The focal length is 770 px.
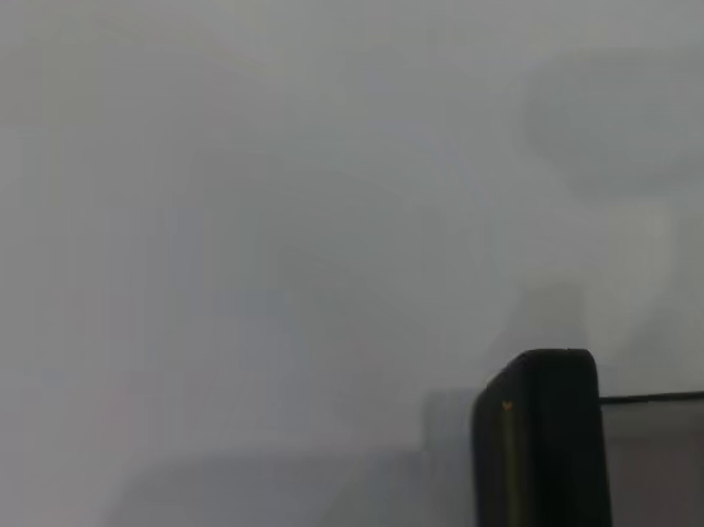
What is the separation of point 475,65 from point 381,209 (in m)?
0.071

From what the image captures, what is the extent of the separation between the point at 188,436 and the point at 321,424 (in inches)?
1.87

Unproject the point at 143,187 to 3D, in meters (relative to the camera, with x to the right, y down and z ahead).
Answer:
(-0.084, -0.031, 0.312)

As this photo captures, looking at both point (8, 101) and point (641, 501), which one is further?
point (8, 101)

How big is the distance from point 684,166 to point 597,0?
0.259ft

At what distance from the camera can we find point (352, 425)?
263mm

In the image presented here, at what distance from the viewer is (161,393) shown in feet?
0.914

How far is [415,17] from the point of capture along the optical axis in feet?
1.051

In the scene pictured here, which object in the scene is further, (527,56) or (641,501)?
(527,56)

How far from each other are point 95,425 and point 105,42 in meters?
0.169

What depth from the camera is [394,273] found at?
280 mm

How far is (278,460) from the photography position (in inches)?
10.33

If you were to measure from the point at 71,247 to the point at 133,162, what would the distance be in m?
0.042

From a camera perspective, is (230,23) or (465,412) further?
(230,23)

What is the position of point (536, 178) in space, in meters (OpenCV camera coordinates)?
(0.068, -0.031, 0.284)

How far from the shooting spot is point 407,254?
0.282 m

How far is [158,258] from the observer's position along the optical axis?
0.980 ft

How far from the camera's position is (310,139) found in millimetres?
308

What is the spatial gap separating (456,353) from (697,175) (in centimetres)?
10.6

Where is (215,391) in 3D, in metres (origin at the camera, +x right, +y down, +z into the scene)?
(-0.049, 0.046, 0.275)

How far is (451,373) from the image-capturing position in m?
0.263
